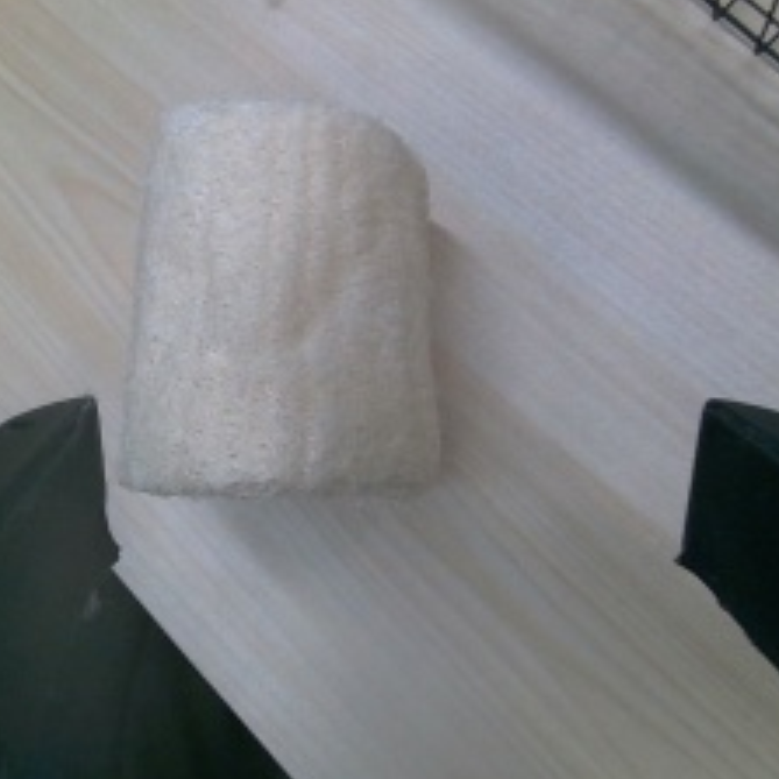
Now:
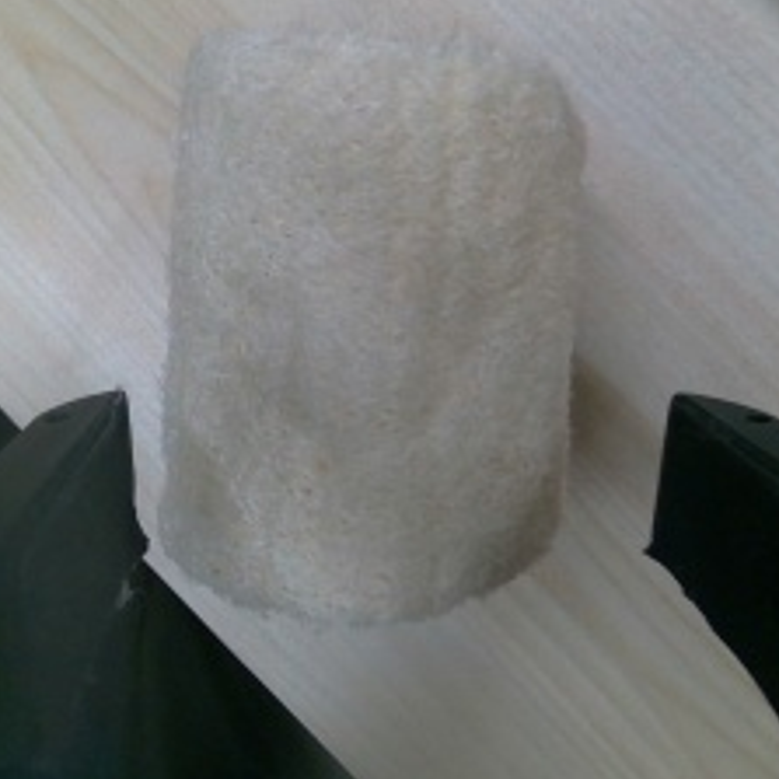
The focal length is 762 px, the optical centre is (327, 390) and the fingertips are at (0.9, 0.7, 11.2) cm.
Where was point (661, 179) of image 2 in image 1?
[510, 227]
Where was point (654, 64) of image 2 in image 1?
[497, 150]
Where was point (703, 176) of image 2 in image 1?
[540, 222]
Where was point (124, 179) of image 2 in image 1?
[125, 263]
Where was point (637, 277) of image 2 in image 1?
[501, 300]
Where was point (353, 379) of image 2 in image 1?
[244, 306]
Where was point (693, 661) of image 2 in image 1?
[592, 636]
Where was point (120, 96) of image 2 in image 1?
[125, 203]
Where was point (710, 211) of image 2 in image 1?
[550, 247]
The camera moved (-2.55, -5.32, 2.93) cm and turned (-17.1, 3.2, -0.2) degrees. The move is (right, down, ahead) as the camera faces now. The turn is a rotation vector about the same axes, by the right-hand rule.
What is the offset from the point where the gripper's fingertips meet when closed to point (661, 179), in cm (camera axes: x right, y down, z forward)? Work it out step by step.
Same point in image 1: (510, 227)
Lens distortion: small
Without the rotation = (510, 227) rotated by (17.1, -3.2, 0.2) degrees = (485, -31)
Parallax in y = -31 - 179 = -210 px
Pixels from centre = -31 - 390 = -421 px
Depth = (focal length * move down - pixels from centre * move ahead) / parallax = (762 * (-5.32) - (-421) * 2.93) / (-210) = (-4053.84 - (-1233.53)) / (-210) = -2820.31 / (-210) = 13.4 cm
Right of the camera = (x - centre x) * depth / focal length = (661 - 327) * 13.4 / 762 = 5.9 cm
Down from the camera = (y - centre y) * depth / focal length = (179 - 390) * 13.4 / 762 = -3.7 cm
From the fingertips = (right, down, depth) - fingertips = (5.9, -3.7, 13.4) - (0.9, 0.7, 11.2) = (5.0, -4.4, 2.2) cm
Would closing now pinch that exact spot? no
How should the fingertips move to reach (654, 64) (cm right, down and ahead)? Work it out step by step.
Same point in image 1: (497, 150)
Lens distortion: small
Without the rotation = (497, 150) rotated by (17.1, -3.2, 0.2) degrees = (477, -130)
Parallax in y = -130 - 64 = -194 px
Pixels from centre = -130 - 390 = -520 px
Depth = (focal length * move down - pixels from centre * move ahead) / parallax = (762 * (-5.32) - (-520) * 2.93) / (-194) = (-4053.84 - (-1523.6)) / (-194) = -2530.24 / (-194) = 13.0 cm
Right of the camera = (x - centre x) * depth / focal length = (654 - 327) * 13.0 / 762 = 5.6 cm
Down from the camera = (y - centre y) * depth / focal length = (64 - 390) * 13.0 / 762 = -5.6 cm
From the fingertips = (right, down, depth) - fingertips = (5.6, -5.6, 13.0) - (0.9, 0.7, 11.2) = (4.7, -6.3, 1.8) cm
Would closing now pinch that exact spot? no
